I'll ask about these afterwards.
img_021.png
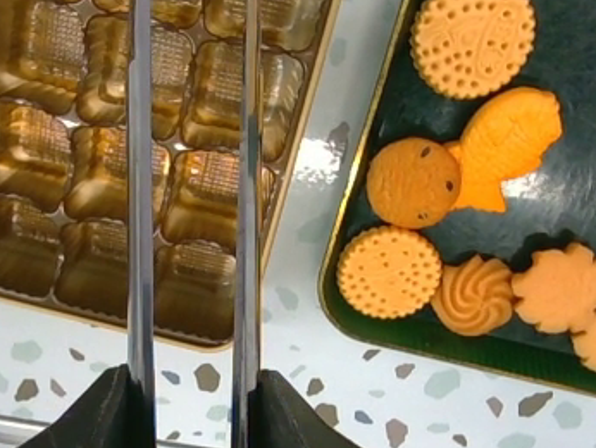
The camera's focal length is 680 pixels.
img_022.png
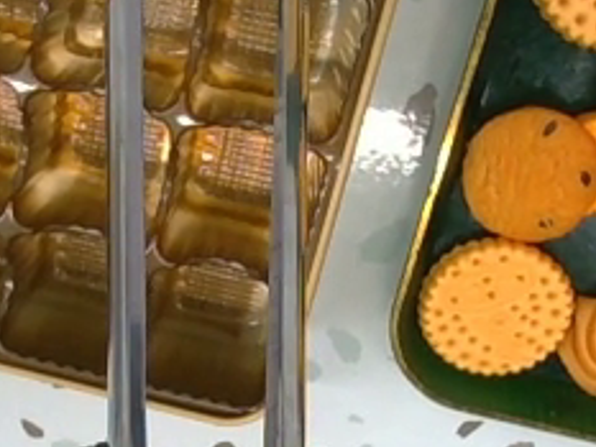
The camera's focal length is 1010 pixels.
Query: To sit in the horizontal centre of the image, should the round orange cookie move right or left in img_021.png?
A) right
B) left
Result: B
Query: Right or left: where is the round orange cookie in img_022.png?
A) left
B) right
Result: B
